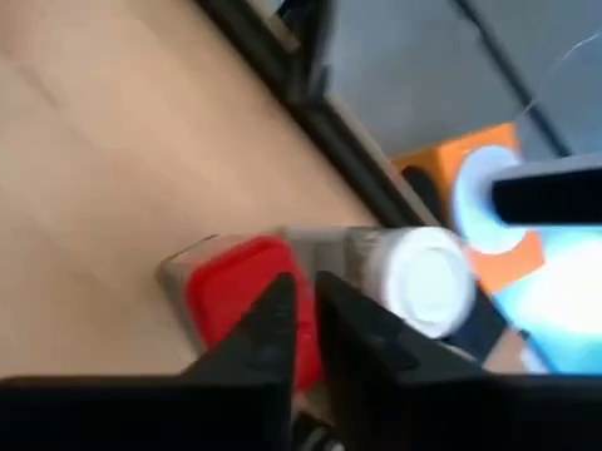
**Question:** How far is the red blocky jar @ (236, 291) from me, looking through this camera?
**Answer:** Its depth is about 15.8 cm.

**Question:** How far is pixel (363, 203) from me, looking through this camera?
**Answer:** Its depth is about 28.0 cm.

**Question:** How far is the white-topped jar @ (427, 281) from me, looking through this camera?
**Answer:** Its depth is about 16.6 cm.

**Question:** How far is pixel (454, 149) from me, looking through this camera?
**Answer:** Its depth is about 113.7 cm.

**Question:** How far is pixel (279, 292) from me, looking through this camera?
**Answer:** Its depth is about 9.0 cm.

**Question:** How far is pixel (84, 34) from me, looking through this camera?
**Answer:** Its depth is about 20.4 cm.

